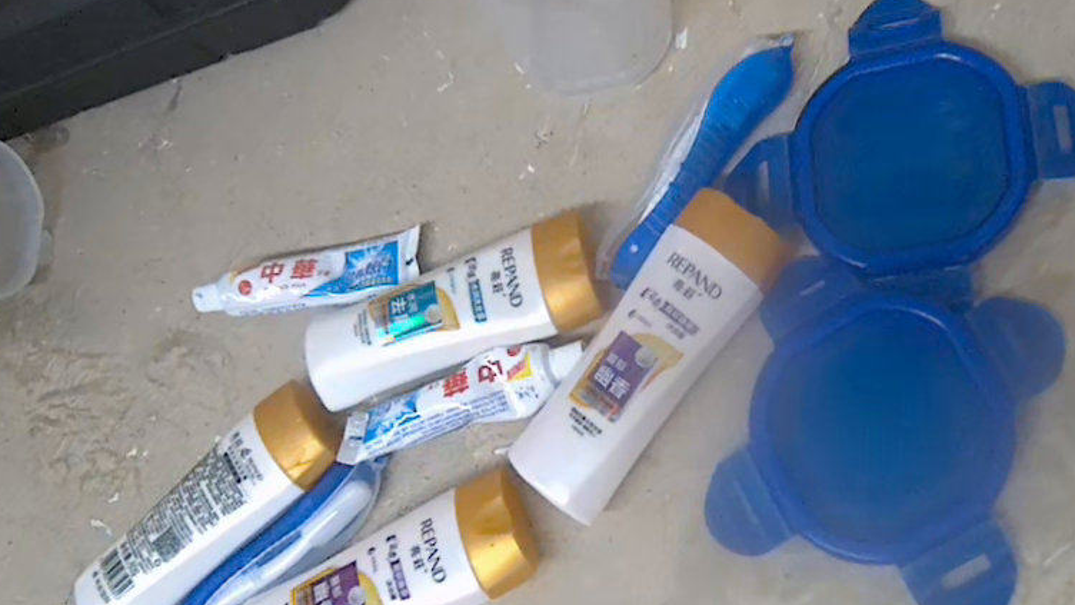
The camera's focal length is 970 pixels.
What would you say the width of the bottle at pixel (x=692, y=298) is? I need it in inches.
About 1.4 in across.
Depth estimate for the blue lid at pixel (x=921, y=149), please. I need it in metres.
That's 0.345 m.
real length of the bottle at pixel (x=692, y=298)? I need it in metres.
About 0.118 m, I think.
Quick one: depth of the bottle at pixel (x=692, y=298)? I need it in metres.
0.338 m.
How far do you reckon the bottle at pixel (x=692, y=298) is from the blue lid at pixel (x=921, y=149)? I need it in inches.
Straight line: 3.8 in.
